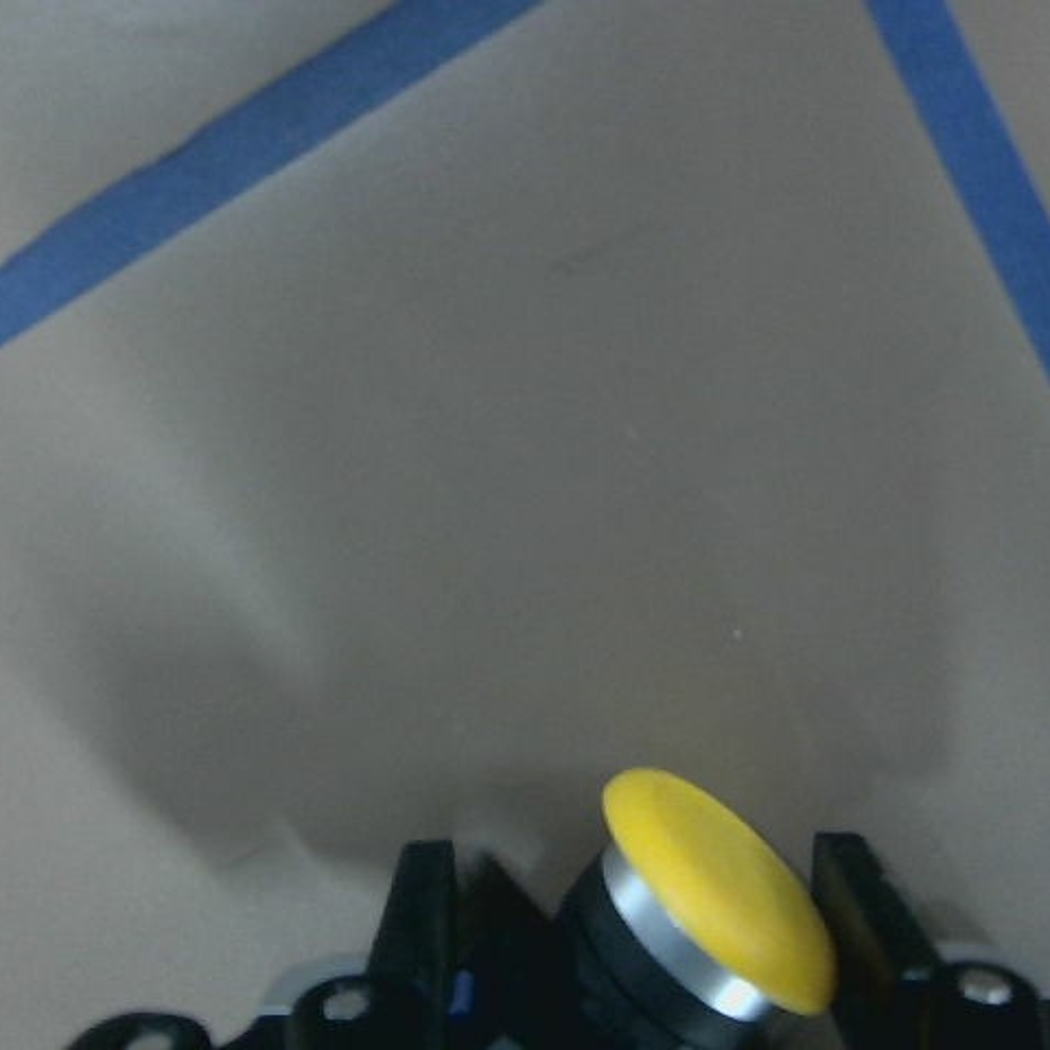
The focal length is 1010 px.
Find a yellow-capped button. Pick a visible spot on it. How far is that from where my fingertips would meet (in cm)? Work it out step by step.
Where the fingertips would meet: at (629, 892), depth ≈ 16.0 cm
Yellow-capped button: at (707, 865), depth ≈ 13.1 cm
Ahead = object depth - fingertip depth = 13.1 - 16.0 = -2.9 cm
Right of the fingertips ≈ 0.8 cm
Down from the fingertips ≈ -1.4 cm
Total distance = √(ahead² + right² + down²) = √((-2.9)² + 0.8² + (-1.4)²) = 3.3 cm
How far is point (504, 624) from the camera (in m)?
0.153
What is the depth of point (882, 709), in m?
0.156
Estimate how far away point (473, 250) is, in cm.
14.4
